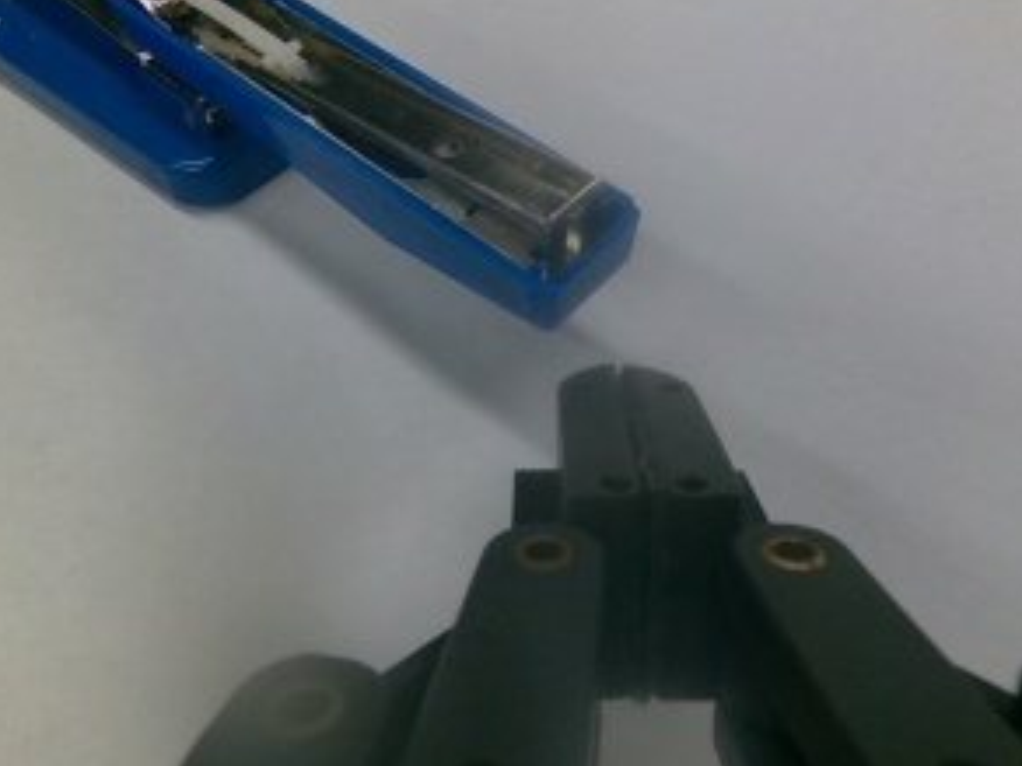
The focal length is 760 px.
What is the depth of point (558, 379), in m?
0.145
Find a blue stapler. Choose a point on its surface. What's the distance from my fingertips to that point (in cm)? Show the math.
Where the fingertips would meet: at (612, 424), depth ≈ 11.2 cm
Blue stapler: at (337, 120), depth ≈ 13.0 cm
Ahead = object depth − fingertip depth = 13.0 − 11.2 = 1.8 cm
Right of the fingertips ≈ -4.5 cm
Down from the fingertips ≈ -5.1 cm
Total distance = √(ahead² + right² + down²) = √(1.8² + (-4.5)² + (-5.1)²) = 7.0 cm
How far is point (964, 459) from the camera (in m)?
0.140
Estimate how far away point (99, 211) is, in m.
0.159
